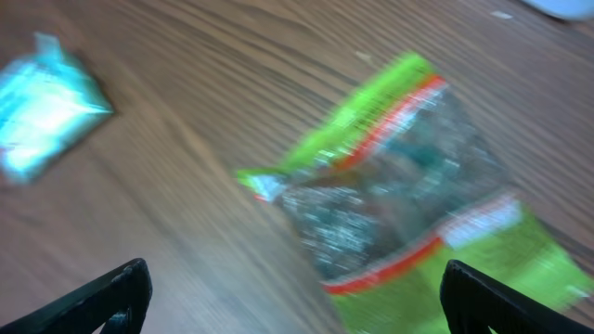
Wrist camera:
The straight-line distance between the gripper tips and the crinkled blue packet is 257 mm.
